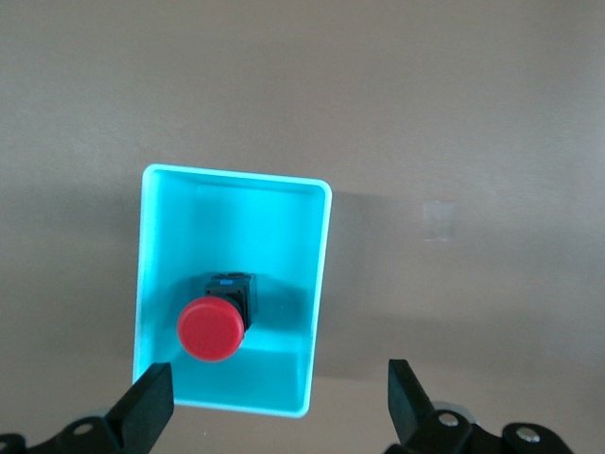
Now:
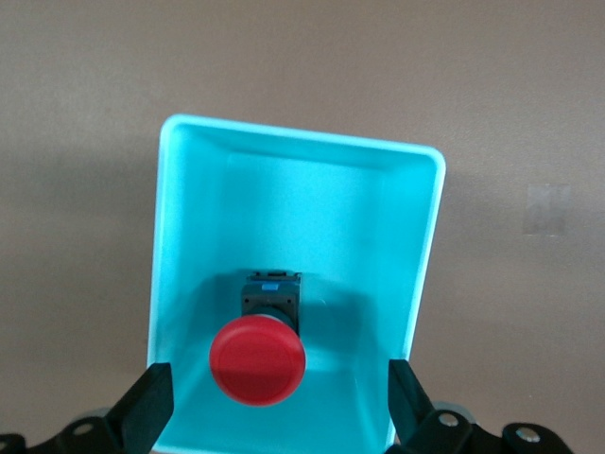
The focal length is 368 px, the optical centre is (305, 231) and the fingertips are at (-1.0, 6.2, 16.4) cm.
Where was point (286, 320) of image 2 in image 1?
[235, 303]
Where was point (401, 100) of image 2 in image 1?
[324, 143]
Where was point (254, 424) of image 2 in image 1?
[215, 384]
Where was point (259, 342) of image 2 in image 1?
[209, 315]
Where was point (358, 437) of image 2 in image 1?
[294, 393]
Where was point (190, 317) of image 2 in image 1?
[168, 306]
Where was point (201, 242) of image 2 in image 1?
[176, 251]
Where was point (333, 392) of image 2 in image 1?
[278, 361]
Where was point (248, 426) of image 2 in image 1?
[210, 385]
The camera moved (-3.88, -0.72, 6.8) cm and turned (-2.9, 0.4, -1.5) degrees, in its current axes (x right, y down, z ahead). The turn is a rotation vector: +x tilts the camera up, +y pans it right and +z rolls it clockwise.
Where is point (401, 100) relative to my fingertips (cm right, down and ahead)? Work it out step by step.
Match in image 1: (324, 143)
Lens distortion: small
Corrected for the turn = (324, 143) rotated by (2.9, -0.4, 1.5) degrees = (324, 124)
Shift in x = 324 - 401 = -77 px
Pixels from centre = 324 - 305 = 19 px
Depth = (focal length · move right - pixels from centre · move ahead) / shift = (368 · (-3.88) - 19 · 6.8) / (-77) = (-1427.84 - 129.2) / (-77) = -1557.04 / (-77) = 20.2 cm
Right of the camera = (x - centre x) · depth / focal length = (401 - 305) · 20.2 / 368 = 5.3 cm
Down from the camera = (y - centre y) · depth / focal length = (100 - 231) · 20.2 / 368 = -7.2 cm
Offset = (right, down, depth) - fingertips = (5.3, -7.2, 20.2) - (-1.0, 6.2, 16.4) = (6.3, -13.4, 3.8) cm
Between the fingers? no
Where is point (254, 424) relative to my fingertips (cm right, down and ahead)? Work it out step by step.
Match in image 1: (215, 384)
Lens distortion: small
Corrected for the turn = (215, 384) rotated by (2.9, -0.4, 1.5) degrees = (210, 360)
Shift in y = 360 - 424 = -64 px
Pixels from centre = 360 - 231 = 129 px
Depth = (focal length · move down - pixels from centre · move ahead) / shift = (368 · (-0.72) - 129 · 6.8) / (-64) = (-264.96 - 877.2) / (-64) = -1142.16 / (-64) = 17.8 cm
Right of the camera = (x - centre x) · depth / focal length = (254 - 305) · 17.8 / 368 = -2.5 cm
Down from the camera = (y - centre y) · depth / focal length = (424 - 231) · 17.8 / 368 = 9.3 cm
Offset = (right, down, depth) - fingertips = (-2.5, 9.3, 17.8) - (-1.0, 6.2, 16.4) = (-1.5, 3.1, 1.4) cm
Between the fingers? no
